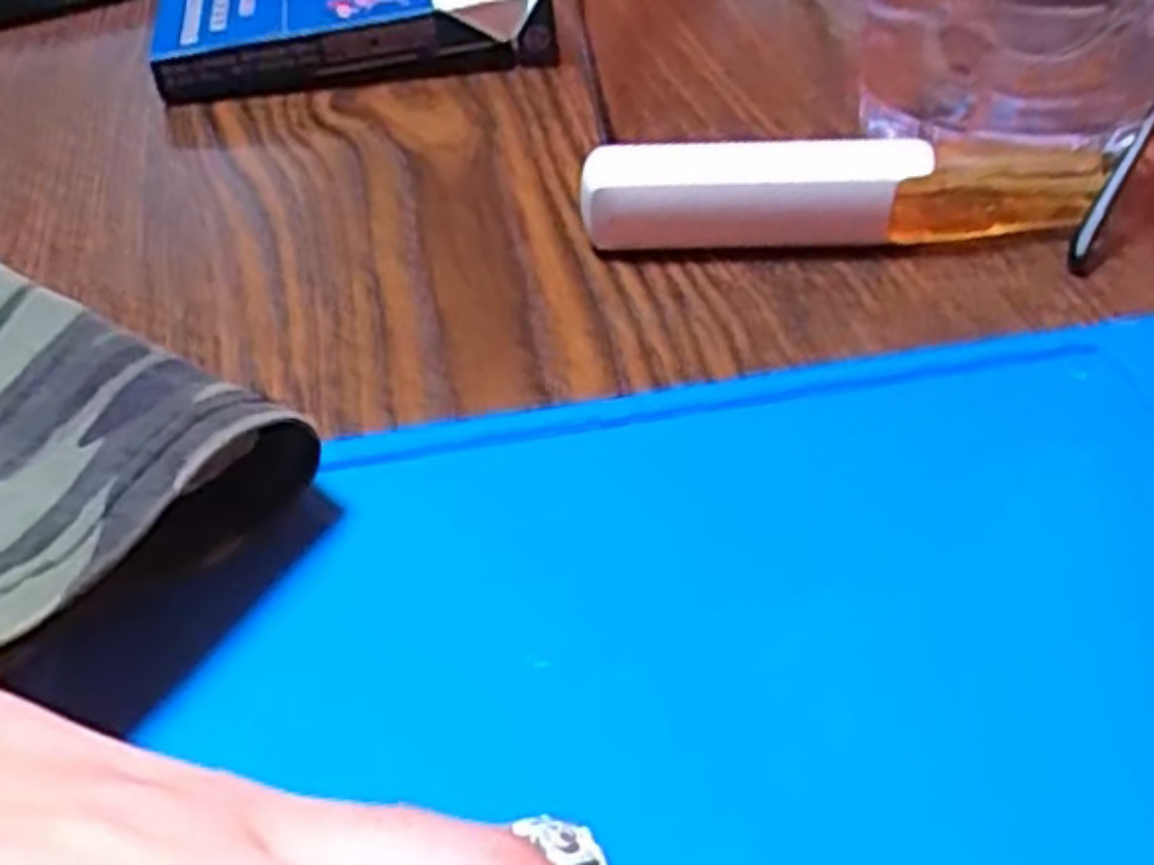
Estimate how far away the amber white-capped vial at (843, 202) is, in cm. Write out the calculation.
Opposite edges: (580, 199), (1103, 186)
Real span ≈ 10.7 cm
Span in the image = √((1103 − 580)² + (199 − 186)²) = 523 px
Focal length ≈ 1230 px
Distance = focal length × real span / span in the image = 1230 × 10.7 / 523 = 25.2 cm
